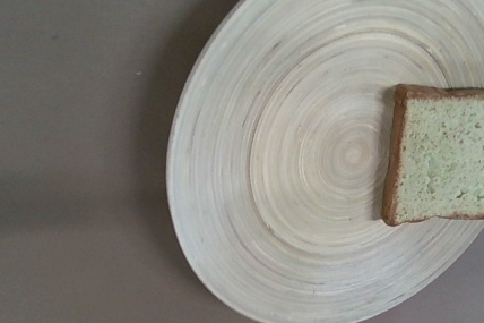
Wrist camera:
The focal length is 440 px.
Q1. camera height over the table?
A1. About 29.0 centimetres.

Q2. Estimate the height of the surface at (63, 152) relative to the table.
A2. About 0.0 centimetres.

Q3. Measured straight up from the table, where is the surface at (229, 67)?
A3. About 3.3 centimetres.

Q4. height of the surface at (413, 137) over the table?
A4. About 3.2 centimetres.

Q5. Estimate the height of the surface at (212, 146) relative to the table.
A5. About 2.8 centimetres.

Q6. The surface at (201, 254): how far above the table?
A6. About 3.7 centimetres.

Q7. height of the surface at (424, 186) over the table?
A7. About 3.6 centimetres.

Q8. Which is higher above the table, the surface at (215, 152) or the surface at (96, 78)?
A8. The surface at (215, 152).

